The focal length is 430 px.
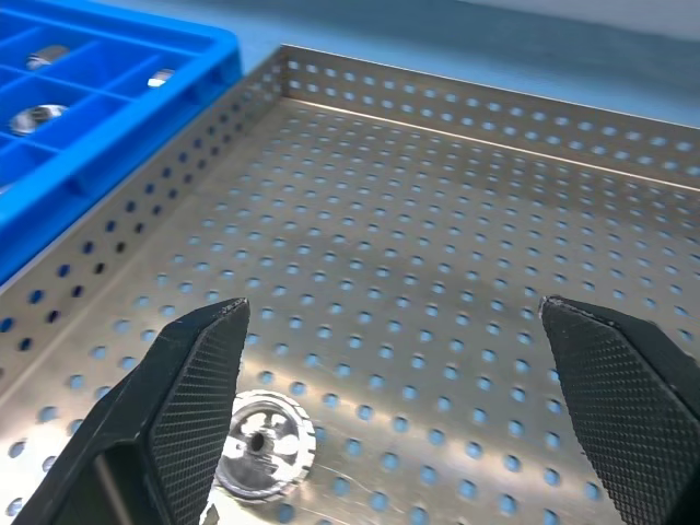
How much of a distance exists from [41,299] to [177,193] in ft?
0.335

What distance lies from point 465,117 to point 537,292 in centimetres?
15.7

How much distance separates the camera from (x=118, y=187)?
0.221m

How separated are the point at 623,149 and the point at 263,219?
0.265 meters

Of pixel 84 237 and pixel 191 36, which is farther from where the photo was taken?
pixel 191 36

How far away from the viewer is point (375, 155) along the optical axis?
32.0 cm

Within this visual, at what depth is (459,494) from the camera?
0.174 metres

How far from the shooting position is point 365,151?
322mm

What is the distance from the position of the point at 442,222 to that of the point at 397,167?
6.1cm

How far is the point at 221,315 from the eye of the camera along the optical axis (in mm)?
86

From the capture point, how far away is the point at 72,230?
201 millimetres

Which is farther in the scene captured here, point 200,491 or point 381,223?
point 381,223

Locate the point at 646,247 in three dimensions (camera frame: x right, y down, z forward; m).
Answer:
(0.194, -0.010, 0.274)

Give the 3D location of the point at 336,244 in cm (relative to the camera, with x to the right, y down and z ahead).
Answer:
(-0.4, -1.1, 26.1)

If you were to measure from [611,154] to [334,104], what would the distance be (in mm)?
217

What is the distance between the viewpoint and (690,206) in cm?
30.2

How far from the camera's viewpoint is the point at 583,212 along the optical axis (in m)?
0.293

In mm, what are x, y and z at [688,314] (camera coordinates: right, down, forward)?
(194, 29, 241)

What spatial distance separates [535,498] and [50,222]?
244 millimetres

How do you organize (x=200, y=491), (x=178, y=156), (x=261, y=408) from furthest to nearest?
(x=178, y=156)
(x=261, y=408)
(x=200, y=491)

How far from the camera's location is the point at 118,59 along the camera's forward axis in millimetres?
322

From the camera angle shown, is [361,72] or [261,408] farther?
[361,72]

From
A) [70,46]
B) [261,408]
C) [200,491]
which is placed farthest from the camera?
[70,46]
